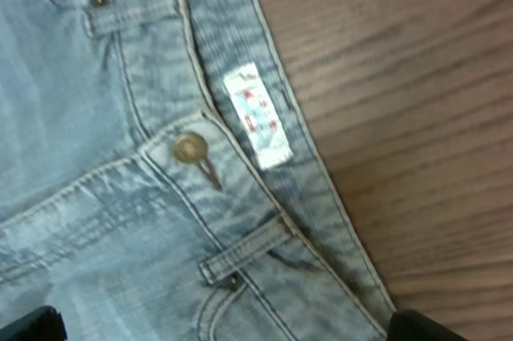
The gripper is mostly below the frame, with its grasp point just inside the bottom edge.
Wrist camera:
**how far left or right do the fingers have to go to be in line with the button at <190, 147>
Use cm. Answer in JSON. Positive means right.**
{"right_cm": -2.0}

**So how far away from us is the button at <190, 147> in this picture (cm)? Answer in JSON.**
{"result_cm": 20.7}

